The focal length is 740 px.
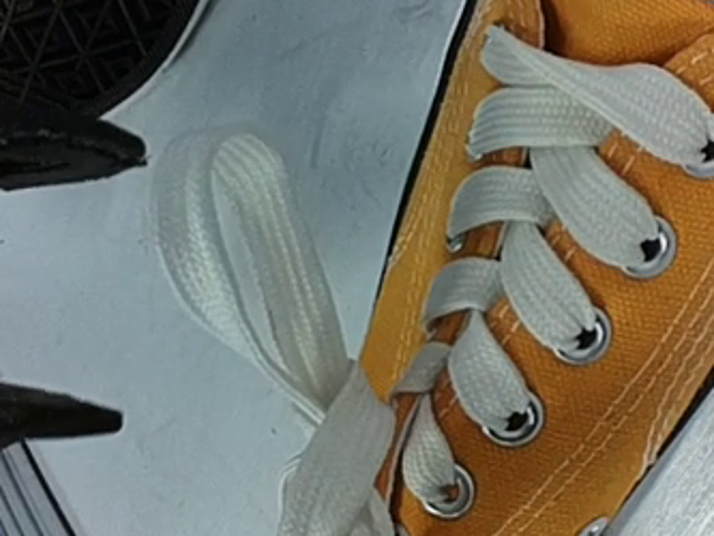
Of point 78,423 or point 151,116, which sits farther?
point 151,116

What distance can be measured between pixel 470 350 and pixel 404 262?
1.50 inches

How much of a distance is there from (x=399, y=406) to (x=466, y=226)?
32 mm

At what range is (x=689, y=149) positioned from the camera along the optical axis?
0.097 meters

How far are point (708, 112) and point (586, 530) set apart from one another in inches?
2.80

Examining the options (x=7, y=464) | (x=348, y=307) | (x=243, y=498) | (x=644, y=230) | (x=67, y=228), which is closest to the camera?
(x=644, y=230)

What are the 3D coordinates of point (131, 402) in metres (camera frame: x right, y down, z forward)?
(-0.100, 0.060, 0.316)

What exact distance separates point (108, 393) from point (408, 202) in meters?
0.231

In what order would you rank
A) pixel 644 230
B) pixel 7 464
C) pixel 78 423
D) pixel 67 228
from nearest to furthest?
1. pixel 644 230
2. pixel 78 423
3. pixel 67 228
4. pixel 7 464

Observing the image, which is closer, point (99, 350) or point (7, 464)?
point (99, 350)

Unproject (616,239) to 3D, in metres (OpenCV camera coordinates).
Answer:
(0.037, -0.004, 0.102)

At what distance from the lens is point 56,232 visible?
0.370 metres

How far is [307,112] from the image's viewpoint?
22.4 centimetres

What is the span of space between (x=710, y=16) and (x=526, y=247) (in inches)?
1.77

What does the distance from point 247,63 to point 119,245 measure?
0.116 metres

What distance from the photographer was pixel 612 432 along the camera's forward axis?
0.110 meters

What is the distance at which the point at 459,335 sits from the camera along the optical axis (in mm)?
117

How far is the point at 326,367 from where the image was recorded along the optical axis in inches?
4.65

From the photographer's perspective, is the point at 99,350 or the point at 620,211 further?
the point at 99,350

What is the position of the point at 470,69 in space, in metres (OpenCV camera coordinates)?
(0.022, -0.038, 0.138)

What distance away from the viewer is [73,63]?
26.3 centimetres

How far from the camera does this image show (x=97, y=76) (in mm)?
270

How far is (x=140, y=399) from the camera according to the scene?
310 mm
